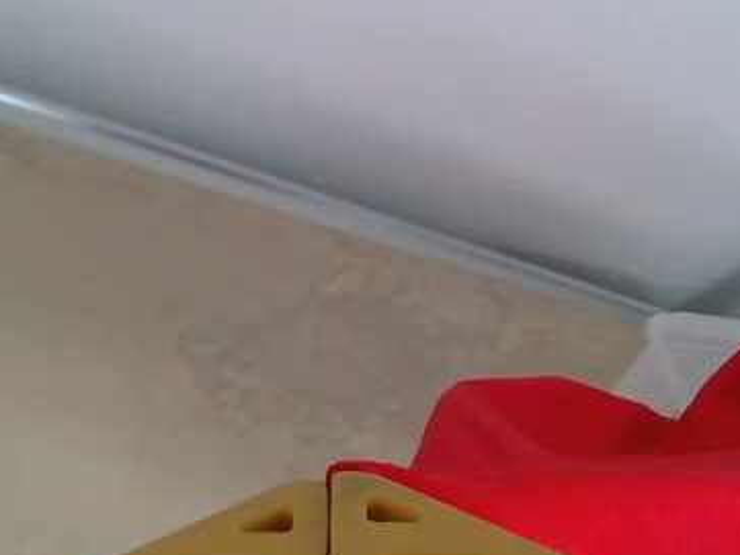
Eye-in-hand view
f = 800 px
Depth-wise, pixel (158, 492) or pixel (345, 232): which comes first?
pixel (158, 492)

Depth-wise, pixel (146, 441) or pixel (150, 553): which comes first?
pixel (150, 553)

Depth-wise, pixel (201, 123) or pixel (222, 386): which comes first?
pixel (222, 386)

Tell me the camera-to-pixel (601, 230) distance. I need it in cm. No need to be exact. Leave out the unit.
91

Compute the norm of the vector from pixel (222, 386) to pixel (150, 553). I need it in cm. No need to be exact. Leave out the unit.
46

